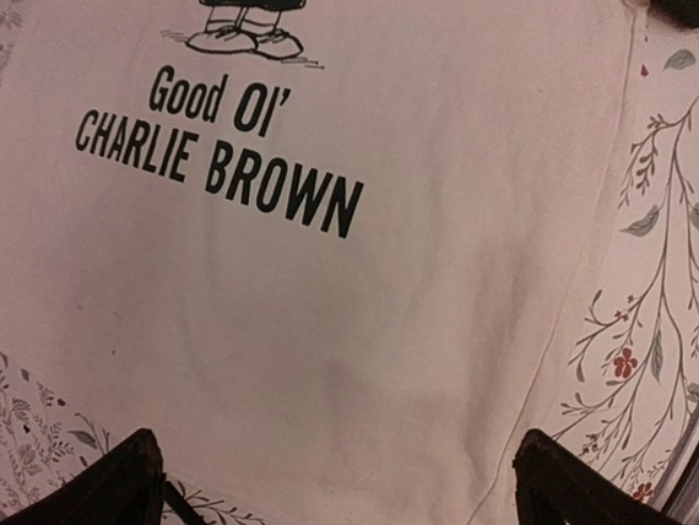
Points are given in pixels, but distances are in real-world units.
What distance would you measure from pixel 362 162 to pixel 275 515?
219 mm

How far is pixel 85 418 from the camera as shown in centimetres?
25.4

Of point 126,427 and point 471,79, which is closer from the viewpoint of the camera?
point 471,79

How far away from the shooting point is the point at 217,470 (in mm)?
234

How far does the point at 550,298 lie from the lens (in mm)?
197

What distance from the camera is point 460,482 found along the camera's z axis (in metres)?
0.208

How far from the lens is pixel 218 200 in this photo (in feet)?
0.740

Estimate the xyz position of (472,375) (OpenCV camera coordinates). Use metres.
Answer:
(0.064, 0.059, 0.205)

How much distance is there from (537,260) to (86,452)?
337 mm

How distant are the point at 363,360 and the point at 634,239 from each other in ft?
0.524

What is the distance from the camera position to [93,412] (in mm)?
252

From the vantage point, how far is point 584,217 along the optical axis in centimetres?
19.2

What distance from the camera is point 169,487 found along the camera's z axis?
241mm

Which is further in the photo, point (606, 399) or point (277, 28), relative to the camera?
point (277, 28)

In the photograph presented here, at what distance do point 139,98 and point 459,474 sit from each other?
300 millimetres

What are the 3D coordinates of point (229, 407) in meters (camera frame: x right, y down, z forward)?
(-0.070, 0.086, 0.230)

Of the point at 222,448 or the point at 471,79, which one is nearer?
the point at 471,79

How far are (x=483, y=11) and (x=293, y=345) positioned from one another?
0.213m

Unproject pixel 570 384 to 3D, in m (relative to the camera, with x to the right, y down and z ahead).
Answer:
(0.119, 0.066, 0.197)

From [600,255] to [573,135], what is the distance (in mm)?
64

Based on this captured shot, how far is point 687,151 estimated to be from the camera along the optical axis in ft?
0.588
